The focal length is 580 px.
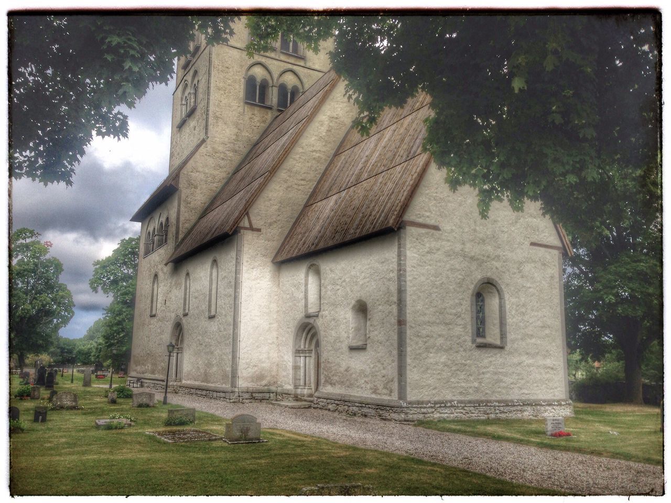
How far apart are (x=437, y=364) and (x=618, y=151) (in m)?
7.82

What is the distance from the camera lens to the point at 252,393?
19.1 m

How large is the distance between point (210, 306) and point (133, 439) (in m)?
11.6

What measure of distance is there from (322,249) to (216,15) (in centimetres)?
980

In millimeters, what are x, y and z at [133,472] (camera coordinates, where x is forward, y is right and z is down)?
(7410, -2599, 2841)

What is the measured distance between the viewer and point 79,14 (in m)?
8.30

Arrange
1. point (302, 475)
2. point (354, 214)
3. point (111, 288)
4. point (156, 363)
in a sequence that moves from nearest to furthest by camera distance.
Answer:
point (302, 475)
point (111, 288)
point (354, 214)
point (156, 363)

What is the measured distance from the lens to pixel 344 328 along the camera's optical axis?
1673 centimetres

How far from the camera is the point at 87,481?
6965 mm

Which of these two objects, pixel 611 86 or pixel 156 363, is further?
pixel 156 363

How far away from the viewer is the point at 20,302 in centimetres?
771

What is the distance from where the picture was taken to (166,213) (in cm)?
2541

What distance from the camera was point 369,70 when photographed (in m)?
9.75

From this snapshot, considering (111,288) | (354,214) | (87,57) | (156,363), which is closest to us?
(87,57)

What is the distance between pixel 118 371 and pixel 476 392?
724 inches

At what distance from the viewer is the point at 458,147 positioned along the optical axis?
9.38m

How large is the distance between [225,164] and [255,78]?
4423mm

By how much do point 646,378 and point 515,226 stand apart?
16.9 feet

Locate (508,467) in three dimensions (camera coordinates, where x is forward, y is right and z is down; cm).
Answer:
(835, 251, 313)

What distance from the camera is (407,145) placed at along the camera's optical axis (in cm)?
1639

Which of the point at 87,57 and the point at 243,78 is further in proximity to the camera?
the point at 243,78

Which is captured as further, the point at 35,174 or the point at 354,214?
the point at 354,214

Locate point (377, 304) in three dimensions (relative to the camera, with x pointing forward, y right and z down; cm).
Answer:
(1555, 114, 144)
